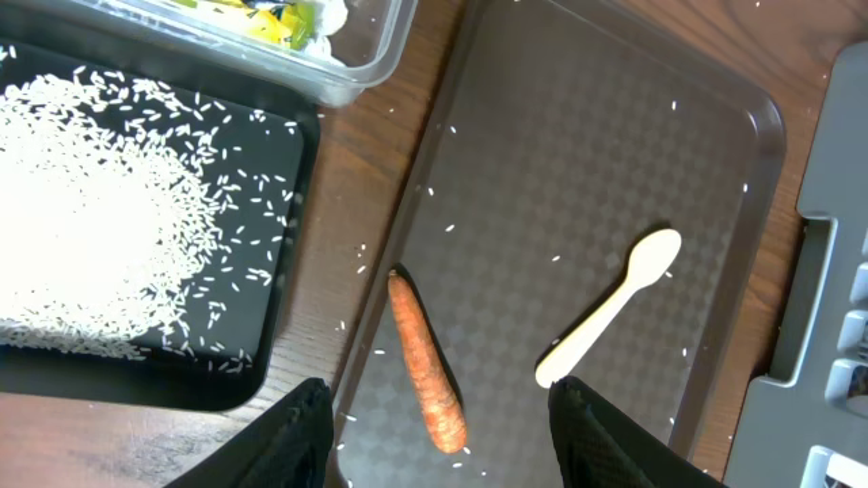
the orange carrot at <438, 400> measured length ... 12.6 cm.
the orange carrot at <438, 400> width (real) ... 2.2 cm.
the orange carrot at <438, 400> z distance from camera ... 29.2 cm.
